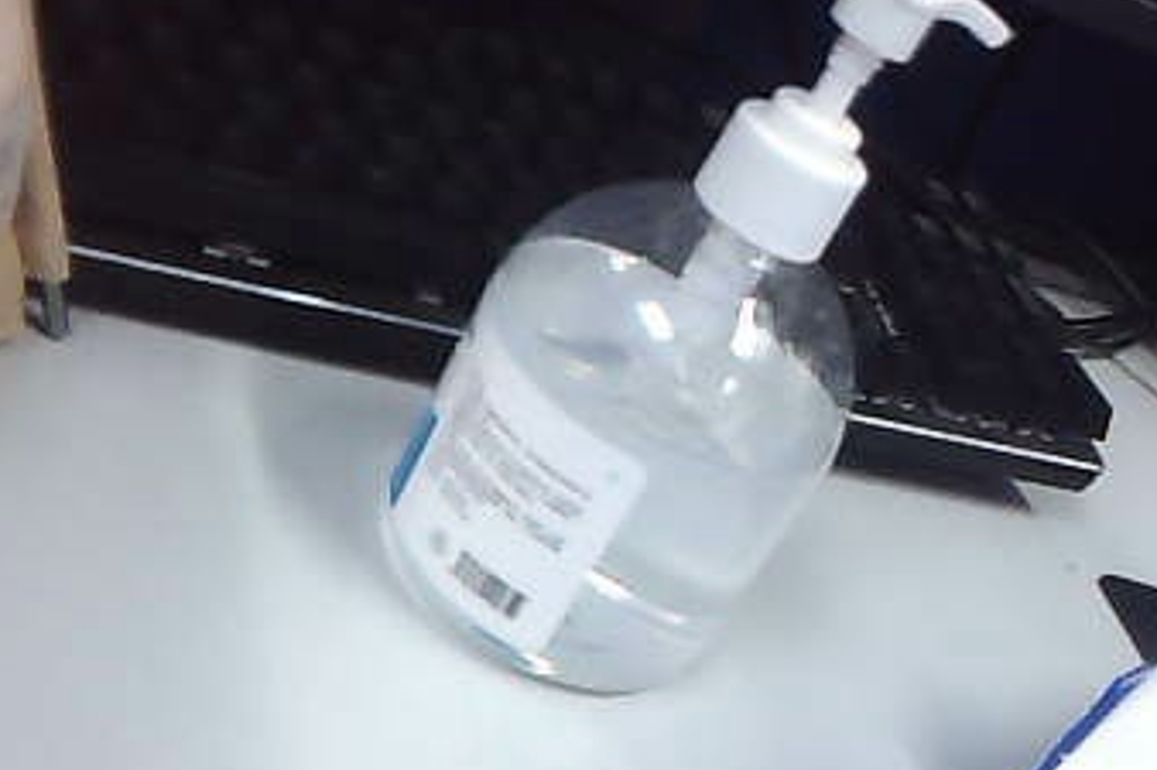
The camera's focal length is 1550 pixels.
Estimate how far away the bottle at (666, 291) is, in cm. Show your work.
Physical size ~ 7.6 cm
Endpoints: (534, 226), (853, 383)
Size in the image = sqrt((853 - 534)**2 + (383 - 226)**2) = 356 px
Depth = focal length * physical size / size in the image = 1550 * 7.6 / 356 = 33.1 cm
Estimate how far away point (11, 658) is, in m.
0.283
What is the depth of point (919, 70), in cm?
68.1
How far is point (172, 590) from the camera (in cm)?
31.5
